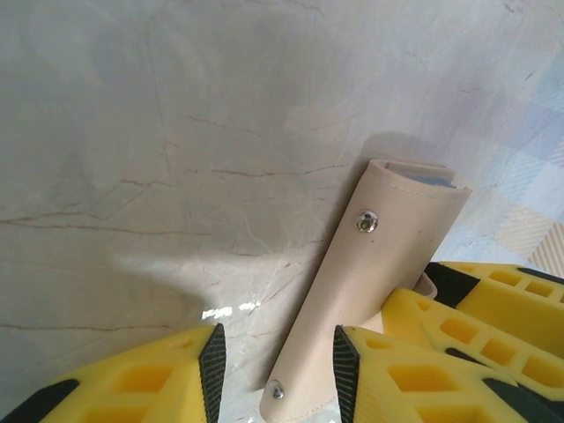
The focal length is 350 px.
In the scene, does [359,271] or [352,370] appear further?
[359,271]

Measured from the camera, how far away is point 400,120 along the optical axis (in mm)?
105

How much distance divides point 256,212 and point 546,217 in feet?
1.71

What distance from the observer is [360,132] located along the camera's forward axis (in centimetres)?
9.5

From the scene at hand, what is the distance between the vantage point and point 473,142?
0.500 ft

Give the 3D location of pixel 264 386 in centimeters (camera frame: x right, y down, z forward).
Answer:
(-0.5, 7.1, 14.1)

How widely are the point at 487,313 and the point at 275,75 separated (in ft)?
0.42

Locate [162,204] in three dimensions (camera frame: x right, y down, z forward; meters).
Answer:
(-0.022, -0.002, 0.066)

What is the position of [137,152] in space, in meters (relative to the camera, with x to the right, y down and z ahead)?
(-0.023, -0.010, 0.058)

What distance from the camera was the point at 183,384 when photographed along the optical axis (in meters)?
0.06

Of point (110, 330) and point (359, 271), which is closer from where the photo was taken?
point (110, 330)

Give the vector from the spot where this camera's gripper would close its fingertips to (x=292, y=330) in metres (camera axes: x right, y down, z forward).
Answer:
(0.005, 0.007, 0.033)

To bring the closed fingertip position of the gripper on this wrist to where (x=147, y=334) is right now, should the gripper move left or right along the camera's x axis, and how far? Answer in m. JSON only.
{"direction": "left", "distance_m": 0.031}

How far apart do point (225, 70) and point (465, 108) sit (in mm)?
107

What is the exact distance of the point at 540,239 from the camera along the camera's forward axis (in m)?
0.54

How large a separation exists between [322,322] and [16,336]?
84mm

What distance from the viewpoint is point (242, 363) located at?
119mm

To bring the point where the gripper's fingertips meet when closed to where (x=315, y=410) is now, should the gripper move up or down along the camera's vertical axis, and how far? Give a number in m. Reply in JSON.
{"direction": "down", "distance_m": 0.052}

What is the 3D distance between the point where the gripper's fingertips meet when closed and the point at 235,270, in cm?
2.3

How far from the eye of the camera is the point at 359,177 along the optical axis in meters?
0.11

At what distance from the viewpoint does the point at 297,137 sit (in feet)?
0.26

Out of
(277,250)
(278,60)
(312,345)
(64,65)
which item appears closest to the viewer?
(64,65)

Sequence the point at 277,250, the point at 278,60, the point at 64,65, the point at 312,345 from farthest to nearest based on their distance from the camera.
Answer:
the point at 312,345
the point at 277,250
the point at 278,60
the point at 64,65

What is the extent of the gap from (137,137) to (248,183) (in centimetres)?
2.8

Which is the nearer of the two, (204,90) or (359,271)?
(204,90)

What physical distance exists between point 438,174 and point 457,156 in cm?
2.2

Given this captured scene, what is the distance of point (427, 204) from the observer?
0.11m
